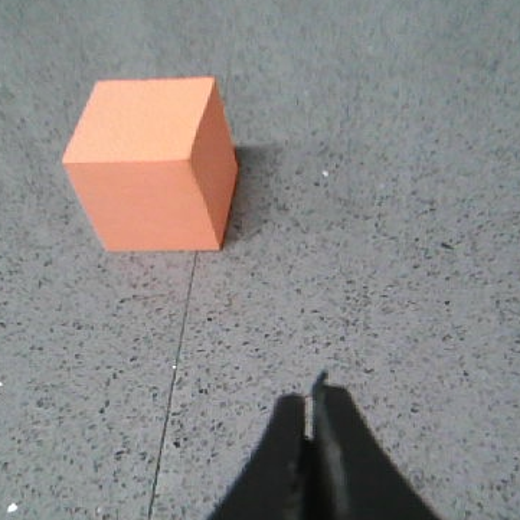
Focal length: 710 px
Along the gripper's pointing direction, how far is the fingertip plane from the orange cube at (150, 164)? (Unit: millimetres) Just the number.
209
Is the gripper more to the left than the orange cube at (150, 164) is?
No.
